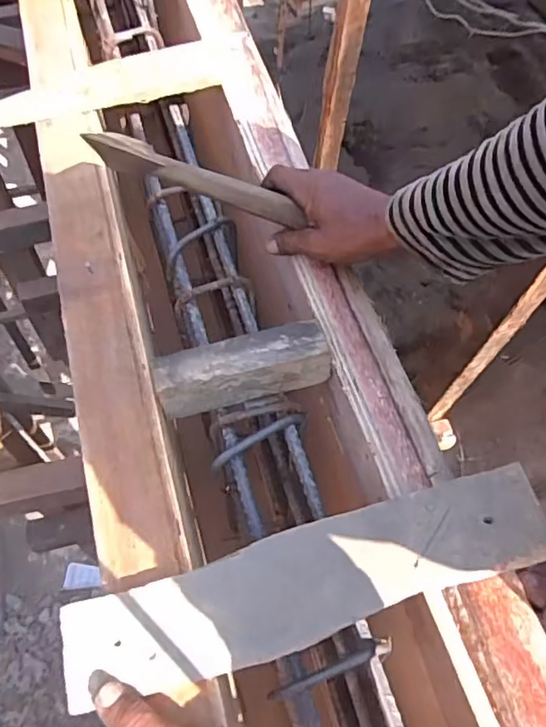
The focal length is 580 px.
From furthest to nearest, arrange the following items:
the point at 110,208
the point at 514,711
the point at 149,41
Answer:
the point at 149,41 > the point at 110,208 > the point at 514,711

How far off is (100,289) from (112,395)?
4.47 inches

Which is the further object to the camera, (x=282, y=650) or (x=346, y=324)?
(x=346, y=324)

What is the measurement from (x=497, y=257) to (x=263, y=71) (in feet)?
1.294

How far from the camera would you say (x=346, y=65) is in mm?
1111

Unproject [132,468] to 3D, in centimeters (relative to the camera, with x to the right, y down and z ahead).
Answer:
(-11.2, 8.3, 44.7)

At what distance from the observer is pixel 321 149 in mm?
1268

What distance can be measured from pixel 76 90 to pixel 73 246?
22.0 centimetres

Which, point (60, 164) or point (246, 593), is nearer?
point (246, 593)

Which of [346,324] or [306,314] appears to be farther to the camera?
[306,314]

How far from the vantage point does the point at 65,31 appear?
732mm

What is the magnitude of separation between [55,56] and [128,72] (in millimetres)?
106

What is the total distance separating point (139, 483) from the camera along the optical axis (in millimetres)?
441

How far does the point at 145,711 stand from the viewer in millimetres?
349

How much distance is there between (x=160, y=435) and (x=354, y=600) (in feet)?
0.635

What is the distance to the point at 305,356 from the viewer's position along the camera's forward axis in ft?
1.583

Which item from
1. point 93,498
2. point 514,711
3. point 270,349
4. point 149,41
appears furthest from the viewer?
point 149,41

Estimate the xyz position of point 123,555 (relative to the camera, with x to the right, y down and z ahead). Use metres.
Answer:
(-0.112, 0.142, 0.421)

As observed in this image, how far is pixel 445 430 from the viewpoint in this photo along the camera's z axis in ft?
3.769

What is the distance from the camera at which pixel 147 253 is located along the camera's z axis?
82.9 centimetres

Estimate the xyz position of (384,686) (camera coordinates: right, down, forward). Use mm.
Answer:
(77, 232, 418)

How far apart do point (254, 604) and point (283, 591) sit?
22mm

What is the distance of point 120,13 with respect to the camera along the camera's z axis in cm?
83.7
